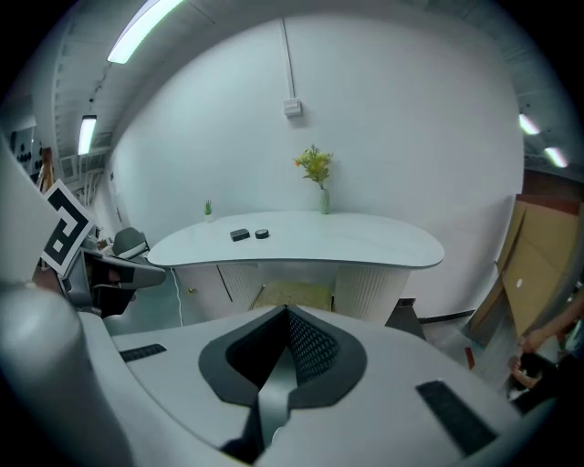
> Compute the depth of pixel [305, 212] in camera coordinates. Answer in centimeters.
About 85.0cm.
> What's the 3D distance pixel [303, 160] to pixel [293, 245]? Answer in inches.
About 19.3in.
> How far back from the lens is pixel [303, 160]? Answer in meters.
About 0.671m.
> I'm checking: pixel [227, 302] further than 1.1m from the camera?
No.
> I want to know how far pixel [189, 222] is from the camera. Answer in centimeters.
About 114.1cm.
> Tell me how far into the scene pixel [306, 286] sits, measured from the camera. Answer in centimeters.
About 73.2cm.
